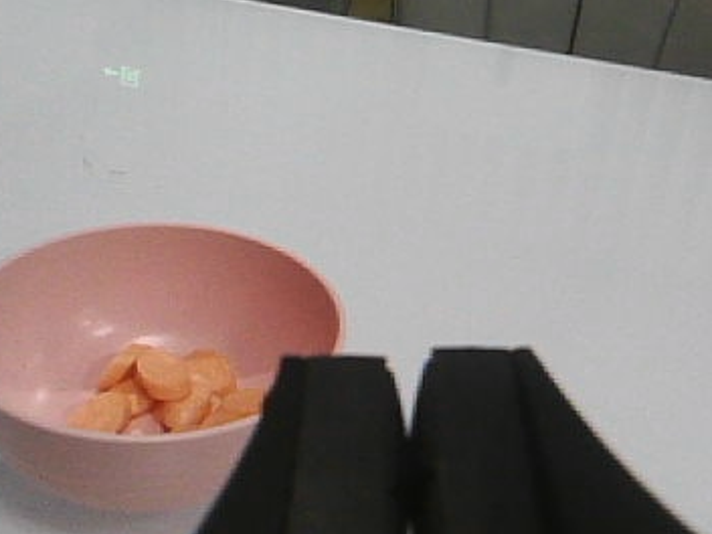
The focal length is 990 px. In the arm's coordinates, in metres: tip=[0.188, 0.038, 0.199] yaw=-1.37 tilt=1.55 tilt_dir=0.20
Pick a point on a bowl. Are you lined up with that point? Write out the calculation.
Bowl: pixel (51, 314)
Where the gripper would land if lowered straight down: below the image
Error right in the image ~ -0.124 m
Error up in the image ~ 0.238 m
Image right, in the arm's axes = (cos(yaw), sin(yaw)) = (cos(-1.37), sin(-1.37)) = (0.199, -0.980)
Image up, in the arm's axes = (-sin(yaw), cos(yaw)) = (0.980, 0.199)
Move = error right * image right + error up * image up = -0.124 * (0.199, -0.980) + 0.238 * (0.980, 0.199) = (0.209, 0.169) m
New position = tip + move = (0.188, 0.038) + (0.209, 0.169) = (0.397, 0.207) m
Distance to move = sqrt(0.209**2 + 0.169**2) = 0.269 m
Lined up (within 0.02 m)? 0.269 >= 0.02, so no
